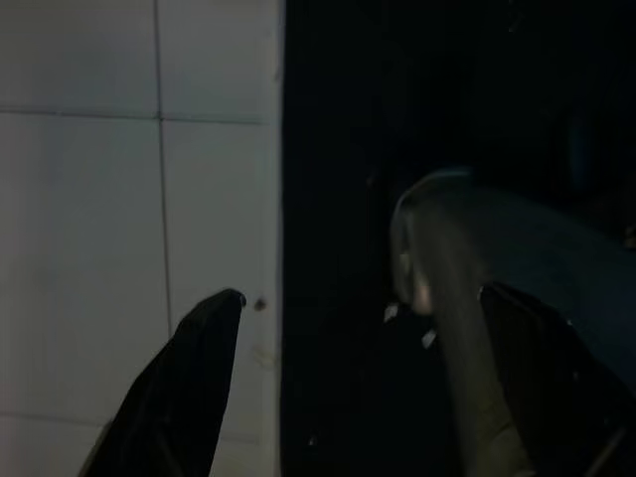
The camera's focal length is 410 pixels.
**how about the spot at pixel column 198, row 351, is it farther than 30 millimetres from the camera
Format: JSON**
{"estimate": true}

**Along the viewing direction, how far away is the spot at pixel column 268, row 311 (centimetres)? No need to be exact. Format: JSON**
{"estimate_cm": 65}

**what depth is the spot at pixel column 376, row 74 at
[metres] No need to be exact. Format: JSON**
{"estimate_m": 0.54}

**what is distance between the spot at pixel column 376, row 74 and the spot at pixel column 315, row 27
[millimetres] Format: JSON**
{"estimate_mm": 102}

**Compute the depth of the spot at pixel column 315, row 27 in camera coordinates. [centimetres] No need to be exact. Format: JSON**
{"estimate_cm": 54}

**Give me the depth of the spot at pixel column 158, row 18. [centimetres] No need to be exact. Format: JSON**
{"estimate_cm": 59}

